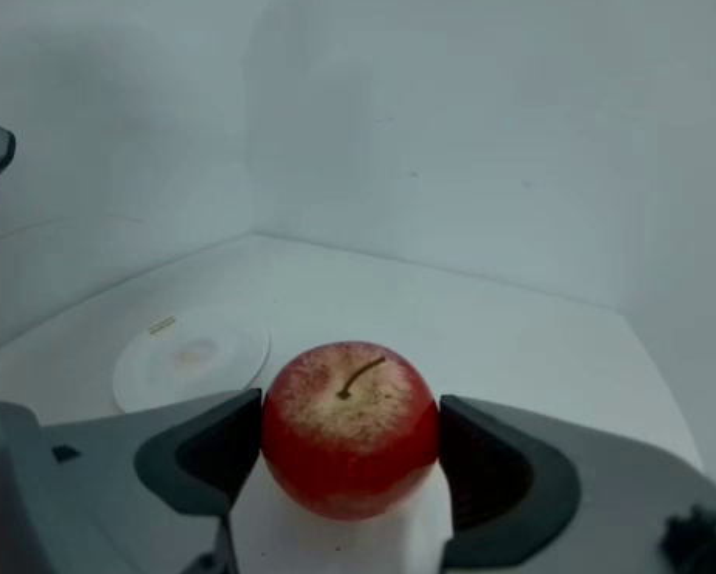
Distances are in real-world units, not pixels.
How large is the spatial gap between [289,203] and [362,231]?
0.619 feet

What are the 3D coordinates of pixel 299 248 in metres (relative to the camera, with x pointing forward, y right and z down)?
(0.485, -0.126, -0.082)

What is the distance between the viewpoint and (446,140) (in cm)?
30.9

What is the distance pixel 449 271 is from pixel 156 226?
57.0 centimetres

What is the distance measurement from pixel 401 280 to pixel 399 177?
175 millimetres

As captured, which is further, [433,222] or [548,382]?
[433,222]

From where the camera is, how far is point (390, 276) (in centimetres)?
37.1

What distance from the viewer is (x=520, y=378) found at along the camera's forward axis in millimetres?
187

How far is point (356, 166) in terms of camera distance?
15.41 inches

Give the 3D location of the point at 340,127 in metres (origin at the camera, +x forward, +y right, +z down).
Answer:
(0.373, -0.029, -0.290)

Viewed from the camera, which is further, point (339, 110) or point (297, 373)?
point (339, 110)

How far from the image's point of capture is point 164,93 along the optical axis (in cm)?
28.6

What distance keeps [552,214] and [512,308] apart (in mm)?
155

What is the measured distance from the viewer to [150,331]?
0.209 meters

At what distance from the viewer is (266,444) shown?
0.231 feet

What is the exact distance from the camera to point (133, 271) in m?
0.349

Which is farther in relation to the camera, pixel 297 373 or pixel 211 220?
pixel 211 220

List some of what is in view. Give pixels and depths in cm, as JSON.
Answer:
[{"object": "apple", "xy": [350, 429], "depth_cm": 6.4}]
